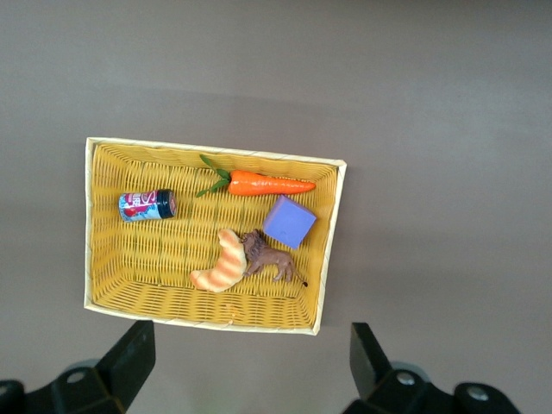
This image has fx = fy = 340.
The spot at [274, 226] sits 52.2 centimetres from the camera.
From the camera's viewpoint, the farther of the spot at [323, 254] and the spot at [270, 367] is the spot at [270, 367].
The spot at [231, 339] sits 62.2 centimetres from the camera.
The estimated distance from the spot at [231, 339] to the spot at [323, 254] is 24.9 centimetres.
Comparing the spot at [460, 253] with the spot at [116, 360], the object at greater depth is the spot at [460, 253].
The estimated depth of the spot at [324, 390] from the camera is 64.6 centimetres.
